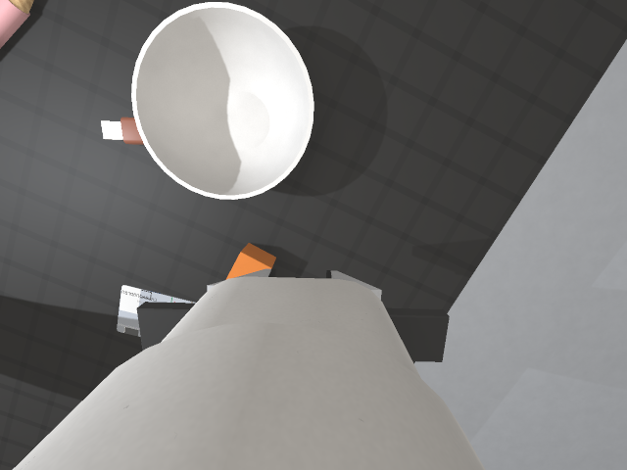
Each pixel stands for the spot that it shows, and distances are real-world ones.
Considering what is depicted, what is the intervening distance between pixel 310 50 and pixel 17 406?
482 mm

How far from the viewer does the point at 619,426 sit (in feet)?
4.747

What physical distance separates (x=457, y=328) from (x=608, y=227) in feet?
2.597

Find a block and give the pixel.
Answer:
(251,261)

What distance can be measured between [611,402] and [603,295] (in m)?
0.648

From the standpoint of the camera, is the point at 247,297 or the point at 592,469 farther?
the point at 592,469

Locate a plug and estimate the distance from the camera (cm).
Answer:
(122, 131), 21.6 cm

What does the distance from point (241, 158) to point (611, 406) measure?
2.246 m

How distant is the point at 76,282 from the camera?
0.869 ft

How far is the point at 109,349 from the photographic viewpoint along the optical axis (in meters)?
0.283

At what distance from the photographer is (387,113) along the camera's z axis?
0.746 ft

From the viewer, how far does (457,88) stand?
223 millimetres

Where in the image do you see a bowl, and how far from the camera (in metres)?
(222,100), 0.222 metres

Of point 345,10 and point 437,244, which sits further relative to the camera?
point 437,244

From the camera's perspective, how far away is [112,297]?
10.57 inches

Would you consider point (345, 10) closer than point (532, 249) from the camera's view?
Yes

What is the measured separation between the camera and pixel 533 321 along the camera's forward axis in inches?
51.21

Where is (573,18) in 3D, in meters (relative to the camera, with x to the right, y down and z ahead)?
(0.204, -0.171, 0.211)

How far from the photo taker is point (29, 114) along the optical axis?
0.750ft

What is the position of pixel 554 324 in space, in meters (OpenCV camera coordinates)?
(1.175, 0.436, 1.304)
